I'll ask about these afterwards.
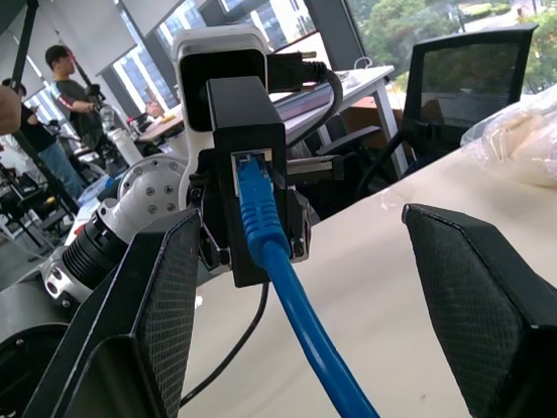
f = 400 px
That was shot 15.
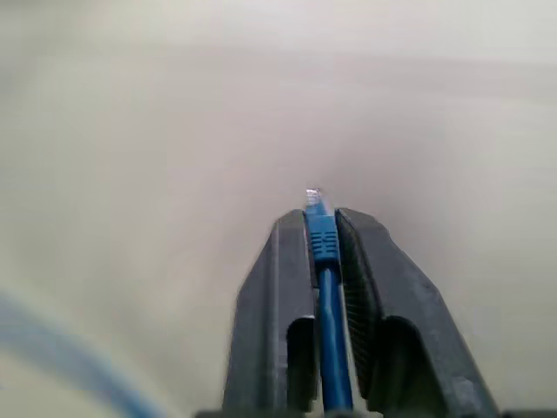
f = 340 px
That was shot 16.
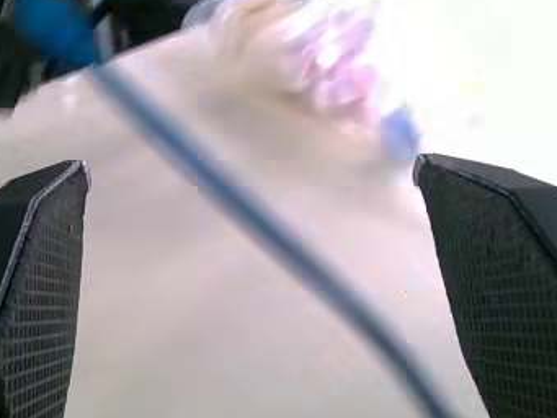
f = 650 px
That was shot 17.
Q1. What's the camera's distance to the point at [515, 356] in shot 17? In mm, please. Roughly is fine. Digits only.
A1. 80

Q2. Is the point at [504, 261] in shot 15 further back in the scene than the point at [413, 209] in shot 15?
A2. no

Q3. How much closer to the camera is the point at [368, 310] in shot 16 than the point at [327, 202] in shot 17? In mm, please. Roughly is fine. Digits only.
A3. 398

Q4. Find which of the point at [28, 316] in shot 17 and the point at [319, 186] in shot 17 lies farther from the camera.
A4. point at [319, 186] in shot 17

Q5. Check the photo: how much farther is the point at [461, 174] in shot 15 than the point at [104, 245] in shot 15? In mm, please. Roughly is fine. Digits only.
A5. 291

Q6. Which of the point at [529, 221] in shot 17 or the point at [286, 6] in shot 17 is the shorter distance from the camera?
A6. point at [529, 221] in shot 17

